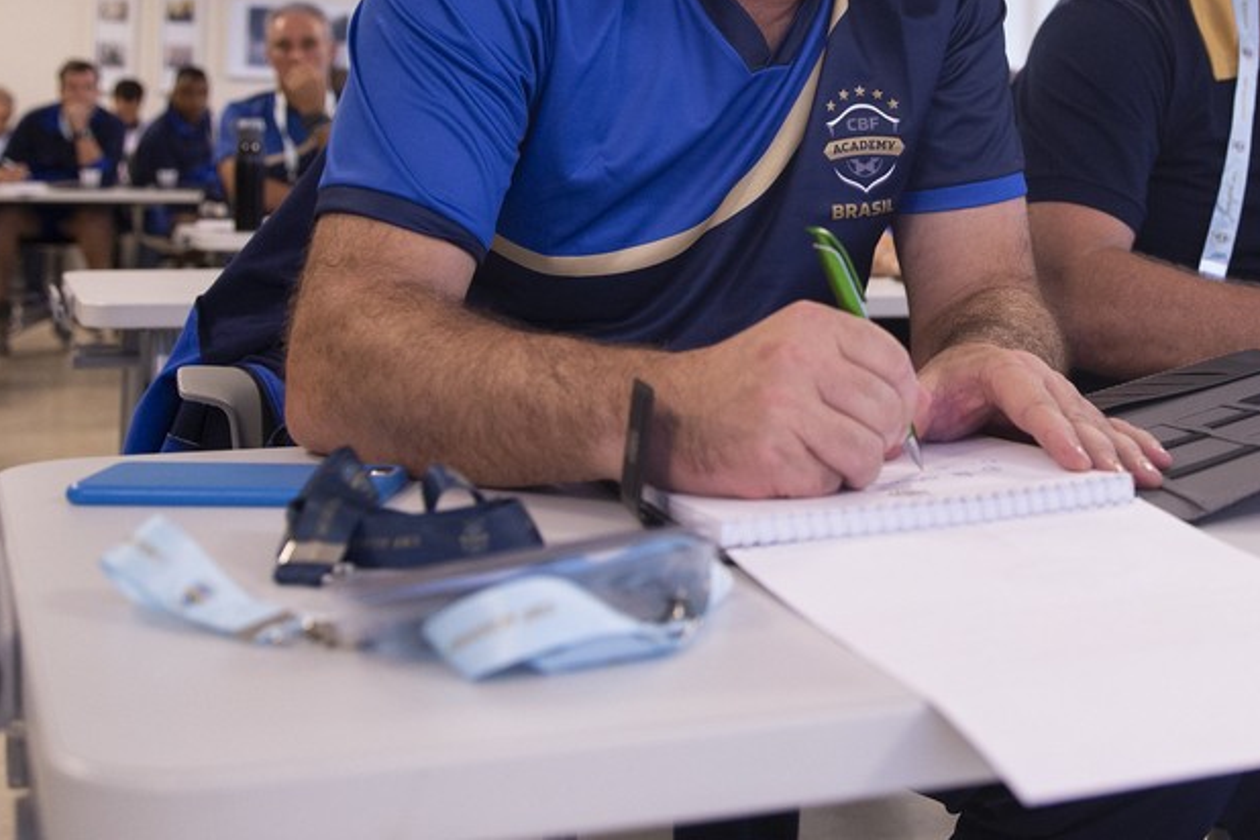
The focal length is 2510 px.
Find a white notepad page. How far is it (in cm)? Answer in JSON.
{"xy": [1136, 647], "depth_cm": 115.6}
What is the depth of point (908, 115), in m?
1.919
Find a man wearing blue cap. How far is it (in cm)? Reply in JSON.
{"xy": [700, 111], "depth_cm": 180.3}
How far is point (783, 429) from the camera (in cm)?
135.5
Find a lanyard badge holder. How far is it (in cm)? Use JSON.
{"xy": [1242, 131], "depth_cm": 232.8}
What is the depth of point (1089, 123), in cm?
227.6
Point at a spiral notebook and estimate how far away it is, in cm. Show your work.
Location: (908, 498)
Opposite edges: (677, 522), (1126, 474)
Span in the image = sqrt((1126 - 677)^2 + (522 - 474)^2) = 452 px
Real span ≈ 24.5 cm
Depth = focal length * real span / span in the image = 2510 * 24.5 / 452 = 136.1 cm
